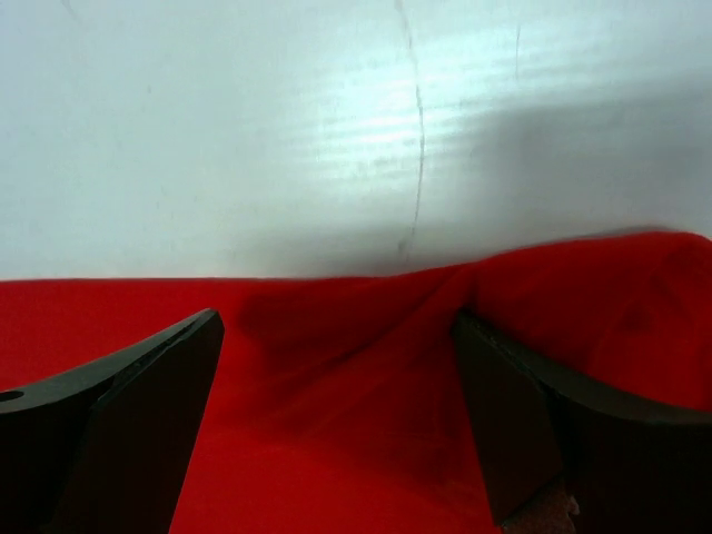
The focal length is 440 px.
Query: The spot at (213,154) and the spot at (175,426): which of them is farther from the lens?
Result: The spot at (213,154)
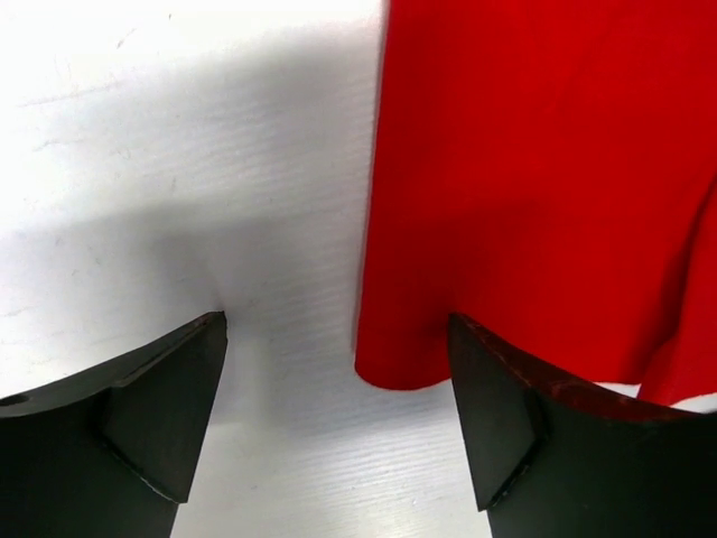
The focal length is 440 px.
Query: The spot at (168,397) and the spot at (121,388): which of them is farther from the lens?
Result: The spot at (168,397)
